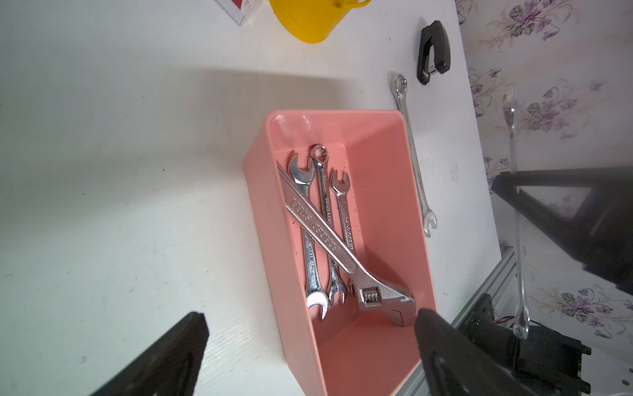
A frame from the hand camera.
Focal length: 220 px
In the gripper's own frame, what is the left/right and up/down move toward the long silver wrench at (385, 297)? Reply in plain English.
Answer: The gripper should go 0.082 m right and 0.122 m down.
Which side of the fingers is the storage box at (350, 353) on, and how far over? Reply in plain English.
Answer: Approximately 0.039 m right.
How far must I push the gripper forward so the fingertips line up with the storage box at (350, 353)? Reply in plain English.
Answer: Still 0.077 m.
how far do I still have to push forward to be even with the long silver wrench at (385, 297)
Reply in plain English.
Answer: 0.112 m.
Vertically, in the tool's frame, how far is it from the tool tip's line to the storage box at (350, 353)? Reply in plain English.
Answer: I'd say 0.161 m down.
